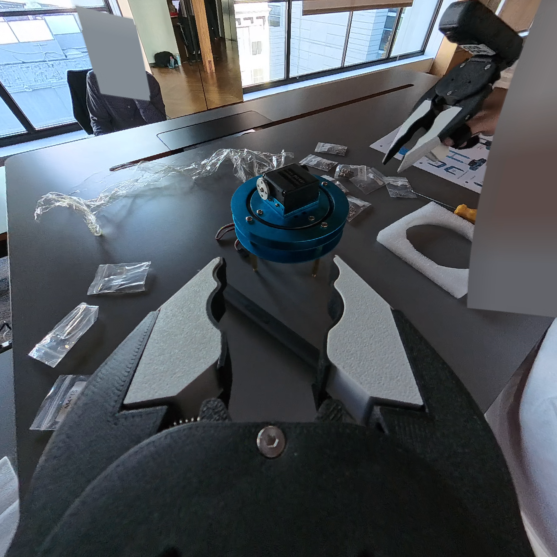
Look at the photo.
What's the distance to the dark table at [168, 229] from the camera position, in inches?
12.8 in.
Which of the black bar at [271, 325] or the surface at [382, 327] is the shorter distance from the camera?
Pretty sure it's the surface at [382, 327].
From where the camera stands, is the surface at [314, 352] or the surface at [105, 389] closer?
The surface at [105, 389] sits closer.
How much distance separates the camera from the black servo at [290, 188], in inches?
It's 8.2 in away.
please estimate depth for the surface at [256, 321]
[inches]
Somewhere near 9.0 in.
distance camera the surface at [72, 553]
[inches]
1.5 in.
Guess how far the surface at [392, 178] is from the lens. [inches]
Approximately 15.8 in.
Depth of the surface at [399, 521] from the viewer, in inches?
Maybe 1.6 in.
